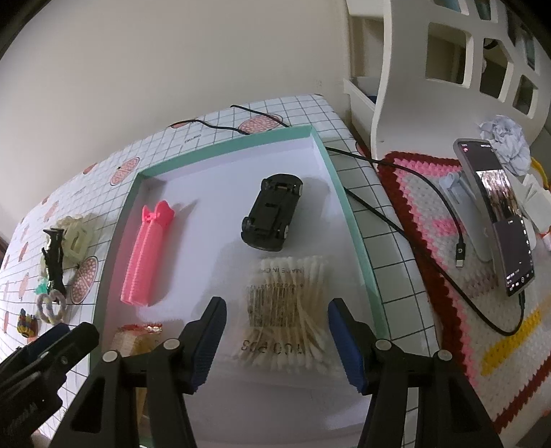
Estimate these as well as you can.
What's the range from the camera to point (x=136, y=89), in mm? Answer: ~365 mm
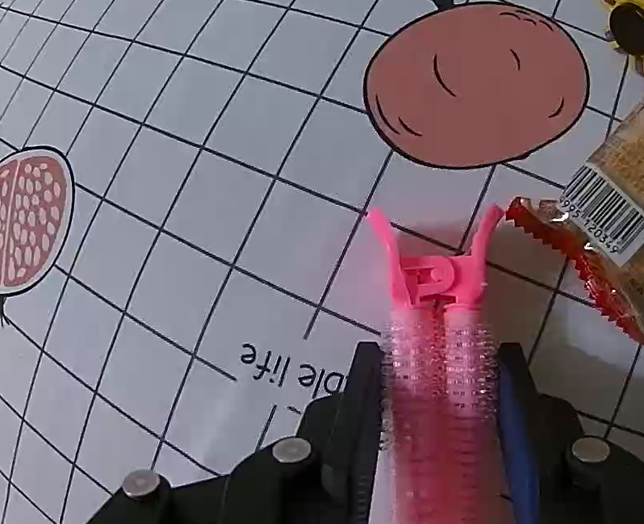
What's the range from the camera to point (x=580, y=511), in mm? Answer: ~63 mm
